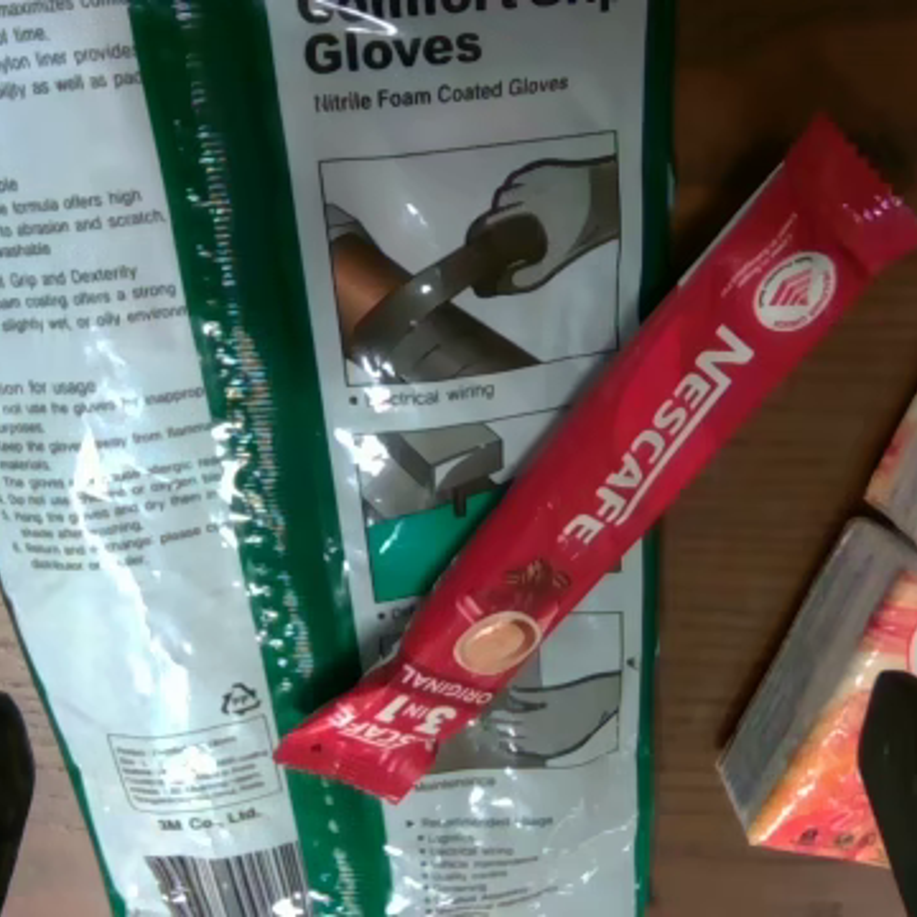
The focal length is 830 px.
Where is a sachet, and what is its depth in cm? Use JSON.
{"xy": [602, 485], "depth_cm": 15.0}
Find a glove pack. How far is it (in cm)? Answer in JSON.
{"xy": [131, 383], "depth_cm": 14.3}
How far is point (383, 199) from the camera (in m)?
0.133
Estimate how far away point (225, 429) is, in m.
0.147
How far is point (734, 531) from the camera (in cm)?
17.9
